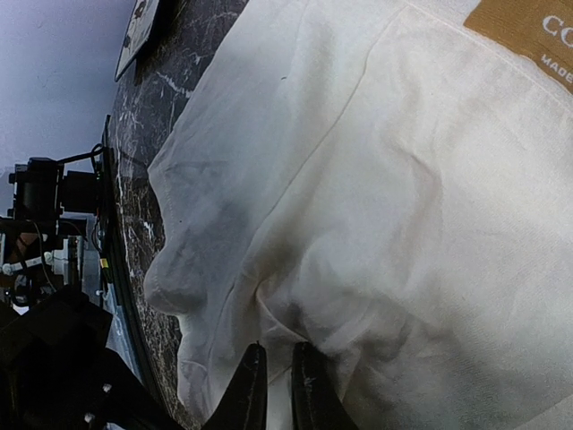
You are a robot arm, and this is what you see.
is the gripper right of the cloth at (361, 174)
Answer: No.
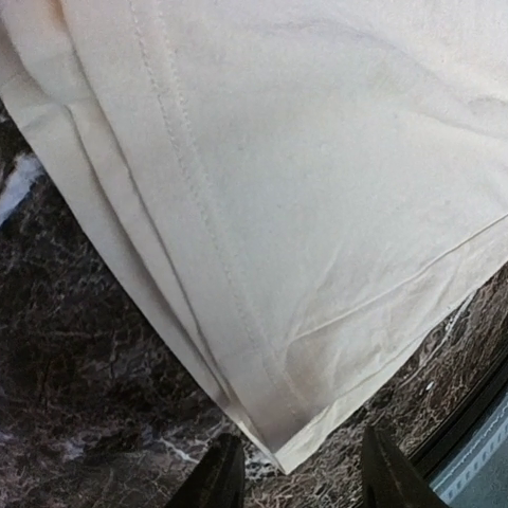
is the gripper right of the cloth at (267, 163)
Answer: Yes.
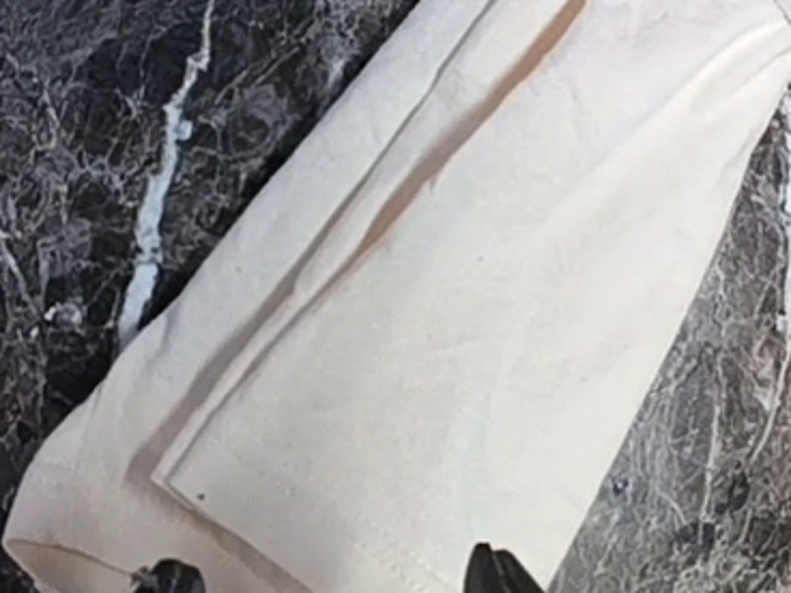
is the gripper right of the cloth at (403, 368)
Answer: No.
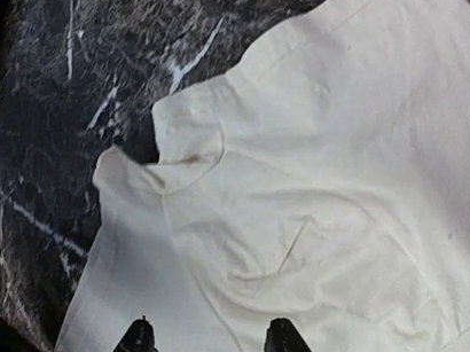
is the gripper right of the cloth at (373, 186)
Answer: No.
